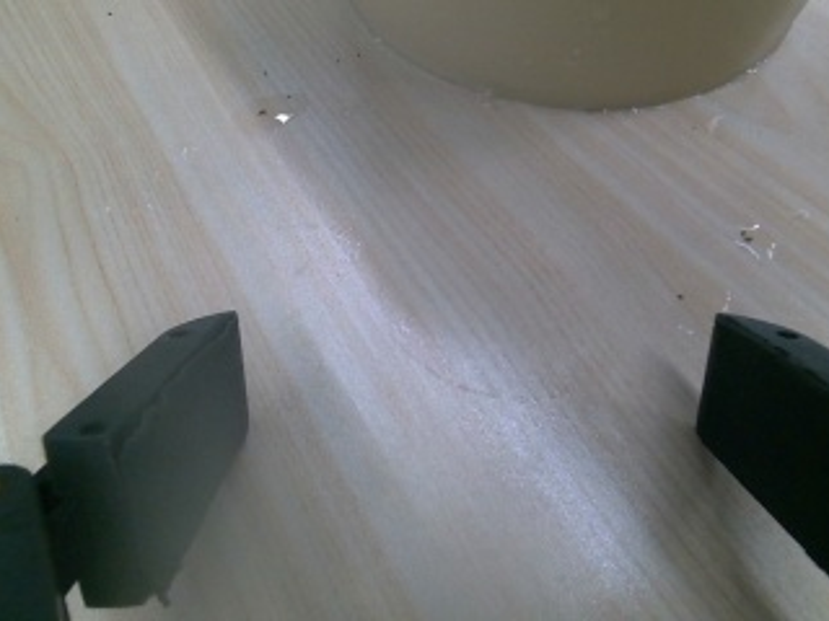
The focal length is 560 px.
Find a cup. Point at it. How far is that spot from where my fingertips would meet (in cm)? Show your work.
Where the fingertips would meet: pixel (465, 353), depth: about 11.2 cm
Cup: pixel (591, 55), depth: about 12.6 cm
Forward = object depth - fingertip depth = 12.6 - 11.2 = 1.4 cm
Right of the fingertips: about 3.0 cm
Down from the fingertips: about -6.6 cm
Straight-line distance = sqrt(forward^2 + right^2 + down^2) = sqrt(1.4^2 + 3.0^2 + (-6.6)^2) = 7.4 cm
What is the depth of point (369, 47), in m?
0.152
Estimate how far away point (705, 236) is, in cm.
12.2
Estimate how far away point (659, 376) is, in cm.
10.7
